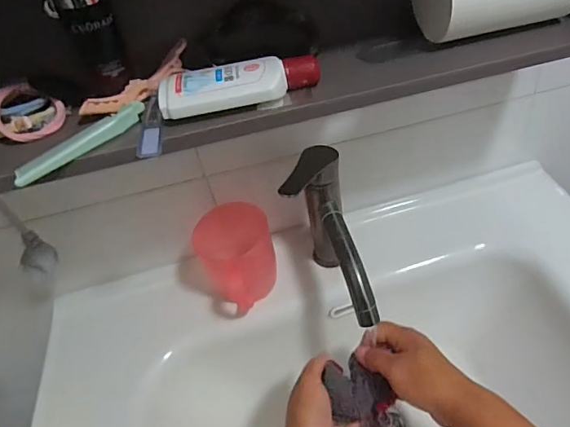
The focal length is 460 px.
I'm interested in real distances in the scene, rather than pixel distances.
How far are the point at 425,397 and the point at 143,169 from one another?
390 millimetres

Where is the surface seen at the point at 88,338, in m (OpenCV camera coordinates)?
(-0.234, 0.149, 0.621)

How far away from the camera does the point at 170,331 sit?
61.3 centimetres

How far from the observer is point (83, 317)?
25.21 inches

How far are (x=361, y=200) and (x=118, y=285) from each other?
348 mm

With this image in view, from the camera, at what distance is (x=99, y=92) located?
1.387 ft

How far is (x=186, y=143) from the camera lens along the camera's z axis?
0.382 m

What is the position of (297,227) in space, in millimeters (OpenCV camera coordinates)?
(19, 17, 625)

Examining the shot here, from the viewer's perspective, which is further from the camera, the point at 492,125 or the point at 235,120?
the point at 492,125

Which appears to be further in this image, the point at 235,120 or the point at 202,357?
the point at 202,357

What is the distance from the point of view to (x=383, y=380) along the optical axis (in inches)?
18.57

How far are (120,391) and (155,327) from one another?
0.079m

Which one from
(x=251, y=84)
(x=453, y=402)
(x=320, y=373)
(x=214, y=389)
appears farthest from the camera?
(x=214, y=389)

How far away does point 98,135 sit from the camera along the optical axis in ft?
1.265

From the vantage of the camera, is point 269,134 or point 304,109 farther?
point 269,134

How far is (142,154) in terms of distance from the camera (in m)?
0.363

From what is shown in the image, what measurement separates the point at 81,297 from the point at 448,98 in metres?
0.556

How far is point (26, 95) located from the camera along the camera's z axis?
0.416 metres

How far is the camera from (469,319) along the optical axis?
63.1cm

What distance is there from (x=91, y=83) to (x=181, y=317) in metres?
0.317

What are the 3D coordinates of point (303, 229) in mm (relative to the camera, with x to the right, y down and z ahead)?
(28, 19, 625)

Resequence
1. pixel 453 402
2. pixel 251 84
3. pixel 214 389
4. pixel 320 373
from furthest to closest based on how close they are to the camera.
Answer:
1. pixel 214 389
2. pixel 320 373
3. pixel 453 402
4. pixel 251 84

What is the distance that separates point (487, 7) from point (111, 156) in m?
0.343
